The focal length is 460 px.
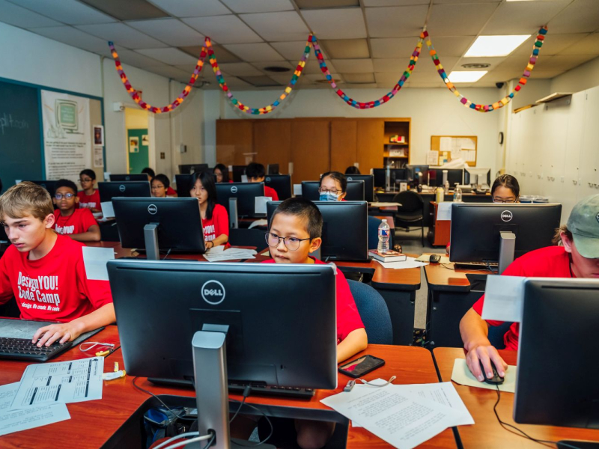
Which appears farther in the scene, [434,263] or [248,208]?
[248,208]

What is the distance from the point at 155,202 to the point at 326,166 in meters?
7.28

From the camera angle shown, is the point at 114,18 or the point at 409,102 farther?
the point at 409,102

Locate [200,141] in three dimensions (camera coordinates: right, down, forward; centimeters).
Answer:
(-218, -182, 999)

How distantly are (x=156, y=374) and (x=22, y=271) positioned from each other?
1.12 metres

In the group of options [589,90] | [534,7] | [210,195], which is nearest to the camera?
[210,195]

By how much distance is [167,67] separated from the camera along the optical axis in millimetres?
7314

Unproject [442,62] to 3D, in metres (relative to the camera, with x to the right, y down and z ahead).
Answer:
(2.16, -2.45, 6.90)

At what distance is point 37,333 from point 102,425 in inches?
23.4

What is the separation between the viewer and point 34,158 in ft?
17.3

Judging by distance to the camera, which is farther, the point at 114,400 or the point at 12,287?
the point at 12,287

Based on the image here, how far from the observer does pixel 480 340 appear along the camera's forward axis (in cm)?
143

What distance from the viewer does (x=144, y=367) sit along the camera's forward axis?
1.14m

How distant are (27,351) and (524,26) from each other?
5529 millimetres

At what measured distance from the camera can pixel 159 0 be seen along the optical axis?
4.20m

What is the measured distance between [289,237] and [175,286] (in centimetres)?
70

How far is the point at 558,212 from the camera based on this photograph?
2448mm

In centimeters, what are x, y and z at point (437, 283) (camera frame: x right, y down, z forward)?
(76, 33, 250)

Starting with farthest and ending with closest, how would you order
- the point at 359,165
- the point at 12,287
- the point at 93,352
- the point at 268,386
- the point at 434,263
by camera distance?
the point at 359,165, the point at 434,263, the point at 12,287, the point at 93,352, the point at 268,386

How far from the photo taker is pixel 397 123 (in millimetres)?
9839

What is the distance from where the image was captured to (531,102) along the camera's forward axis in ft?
28.4

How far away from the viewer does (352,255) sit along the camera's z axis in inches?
109

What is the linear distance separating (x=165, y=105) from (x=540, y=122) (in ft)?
20.8
